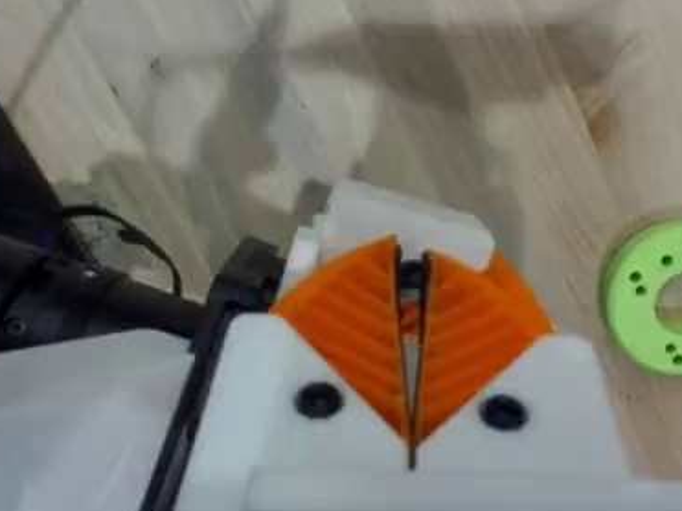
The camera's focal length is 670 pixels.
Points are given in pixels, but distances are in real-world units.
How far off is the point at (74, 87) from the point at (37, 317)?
approx. 21.2 centimeters
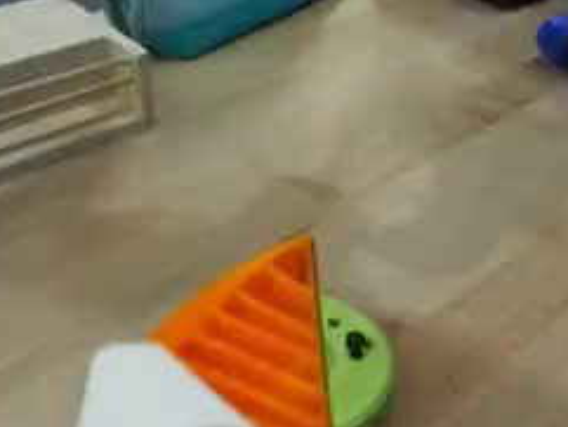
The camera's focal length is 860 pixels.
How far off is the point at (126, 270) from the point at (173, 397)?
approx. 31.7 centimeters
